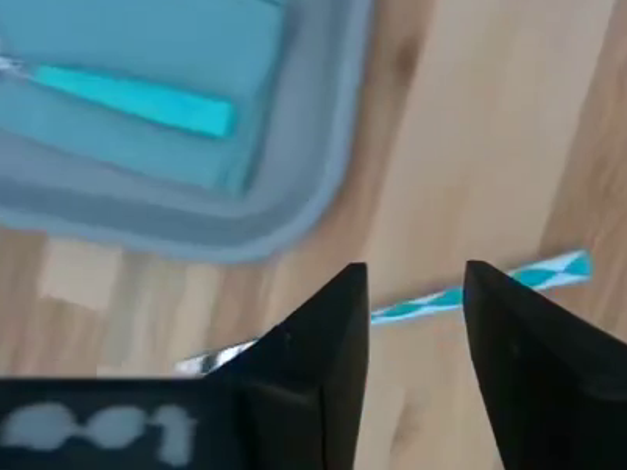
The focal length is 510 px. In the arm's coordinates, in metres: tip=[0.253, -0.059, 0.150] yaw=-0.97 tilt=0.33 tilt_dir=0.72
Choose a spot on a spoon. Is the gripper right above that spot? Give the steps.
Spoon: at (60, 80)
Where the gripper would land: (407, 226)
Error right in the picture ≈ -0.181 m
Error up in the picture ≈ 0.077 m
Picture right, in the arm's axes = (cos(yaw), sin(yaw)) = (cos(-0.97), sin(-0.97)) = (0.565, -0.825)
Picture up, in the arm's axes = (-sin(yaw), cos(yaw)) = (0.825, 0.565)
Move = error right × picture right + error up × picture up = -0.181 × (0.565, -0.825) + 0.077 × (0.825, 0.565) = (-0.039, 0.193) m
Goal = tip + move = (0.253, -0.059) + (-0.039, 0.193) = (0.214, 0.134) m
Length of the move = √((-0.039)² + 0.193²) = 0.197 m
Lined up (within 0.02 m)? 0.197 ≥ 0.02, so no
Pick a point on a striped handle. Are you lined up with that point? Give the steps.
Striped handle: at (552, 272)
Where the gripper would land: (407, 226)
Error right in the picture ≈ 0.075 m
Error up in the picture ≈ -0.023 m
Picture right, in the arm's axes = (cos(yaw), sin(yaw)) = (cos(-0.97), sin(-0.97)) = (0.565, -0.825)
Picture up, in the arm's axes = (-sin(yaw), cos(yaw)) = (0.825, 0.565)
Move = error right × picture right + error up × picture up = 0.075 × (0.565, -0.825) + (-0.023) × (0.825, 0.565) = (0.023, -0.075) m
Goal = tip + move = (0.253, -0.059) + (0.023, -0.075) = (0.276, -0.134) m
Length of the move = √(0.023² + (-0.075)²) = 0.078 m
Lined up (within 0.02 m)? 0.078 ≥ 0.02, so no
